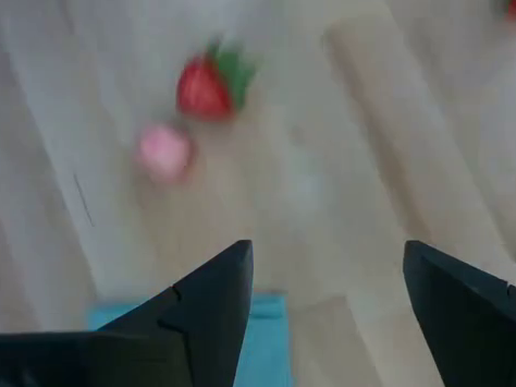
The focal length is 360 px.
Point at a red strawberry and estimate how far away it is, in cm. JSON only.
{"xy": [203, 92], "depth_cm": 18.4}
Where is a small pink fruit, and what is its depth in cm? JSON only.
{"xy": [167, 147], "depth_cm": 19.9}
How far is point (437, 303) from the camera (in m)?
0.088
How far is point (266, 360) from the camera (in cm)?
21.1
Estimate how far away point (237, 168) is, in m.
0.203
